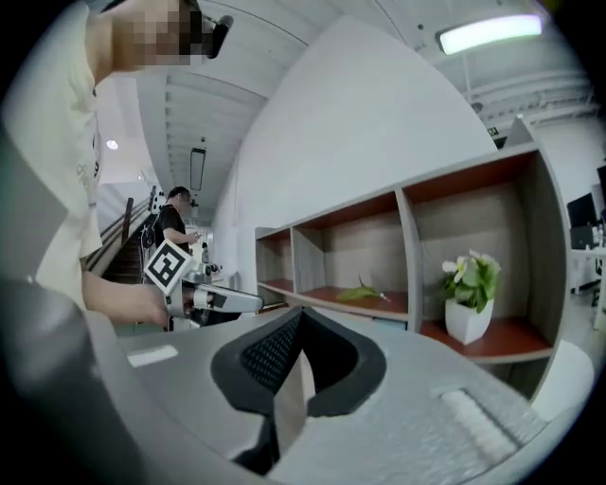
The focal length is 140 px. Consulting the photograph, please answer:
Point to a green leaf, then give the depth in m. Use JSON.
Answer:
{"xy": [365, 292], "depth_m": 0.298}

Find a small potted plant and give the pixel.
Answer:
[471,294]

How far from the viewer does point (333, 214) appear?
340 mm

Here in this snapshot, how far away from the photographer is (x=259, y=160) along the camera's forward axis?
111.3 cm

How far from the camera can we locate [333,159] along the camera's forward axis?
49.2 centimetres

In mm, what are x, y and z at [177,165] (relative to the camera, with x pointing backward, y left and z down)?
(-1951, 2285, -1325)

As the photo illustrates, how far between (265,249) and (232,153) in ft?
7.138

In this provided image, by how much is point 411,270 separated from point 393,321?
98mm

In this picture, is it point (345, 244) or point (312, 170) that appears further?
point (312, 170)

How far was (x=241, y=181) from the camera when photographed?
1.526 m

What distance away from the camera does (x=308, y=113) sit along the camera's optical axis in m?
0.623

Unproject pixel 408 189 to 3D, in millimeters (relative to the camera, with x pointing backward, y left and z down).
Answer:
(-206, -182, -82)

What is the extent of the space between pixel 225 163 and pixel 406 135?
8.945 feet

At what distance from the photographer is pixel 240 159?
170.9cm

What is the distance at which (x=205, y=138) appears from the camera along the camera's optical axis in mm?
1607

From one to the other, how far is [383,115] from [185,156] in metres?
2.865

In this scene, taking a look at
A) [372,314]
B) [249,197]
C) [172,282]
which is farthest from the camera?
[249,197]

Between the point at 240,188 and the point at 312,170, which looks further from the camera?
the point at 240,188

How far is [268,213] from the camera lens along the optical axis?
0.898 m
